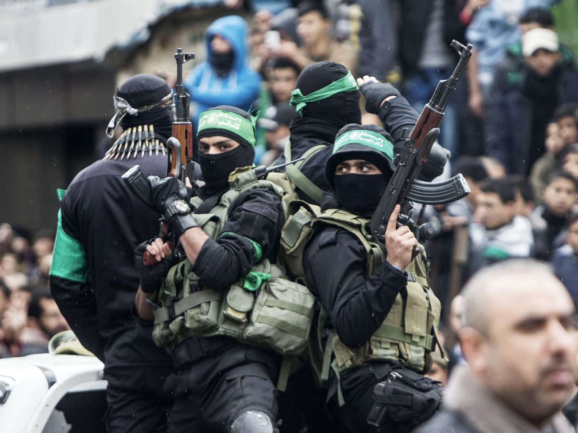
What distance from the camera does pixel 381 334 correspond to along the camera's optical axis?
8821mm

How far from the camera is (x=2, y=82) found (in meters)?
38.7

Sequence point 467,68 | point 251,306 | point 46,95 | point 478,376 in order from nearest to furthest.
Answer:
point 478,376 < point 251,306 < point 467,68 < point 46,95

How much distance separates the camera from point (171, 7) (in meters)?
25.7

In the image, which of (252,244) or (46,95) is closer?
(252,244)

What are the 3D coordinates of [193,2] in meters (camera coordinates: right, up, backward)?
(-1.01, 2.25, -25.06)

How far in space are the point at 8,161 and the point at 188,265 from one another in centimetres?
3034

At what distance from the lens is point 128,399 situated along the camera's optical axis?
9.90 metres

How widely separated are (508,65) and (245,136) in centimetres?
840

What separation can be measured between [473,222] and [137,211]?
630cm

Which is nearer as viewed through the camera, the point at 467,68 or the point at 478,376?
the point at 478,376

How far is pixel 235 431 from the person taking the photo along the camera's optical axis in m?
8.50

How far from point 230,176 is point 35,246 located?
16.2m

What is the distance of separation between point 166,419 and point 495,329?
490cm

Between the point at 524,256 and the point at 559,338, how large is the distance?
31.9 ft

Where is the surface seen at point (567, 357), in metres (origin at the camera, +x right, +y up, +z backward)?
(0.61, -0.31, -5.23)

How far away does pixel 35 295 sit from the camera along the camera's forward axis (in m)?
18.2

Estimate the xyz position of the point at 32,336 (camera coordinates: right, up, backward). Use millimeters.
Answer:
(-1915, -896, -17826)

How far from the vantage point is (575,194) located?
51.9 feet

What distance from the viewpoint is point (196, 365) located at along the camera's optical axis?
30.1 feet

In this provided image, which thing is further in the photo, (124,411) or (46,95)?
(46,95)

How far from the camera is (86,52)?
112 feet

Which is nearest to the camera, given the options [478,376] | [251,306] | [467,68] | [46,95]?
[478,376]
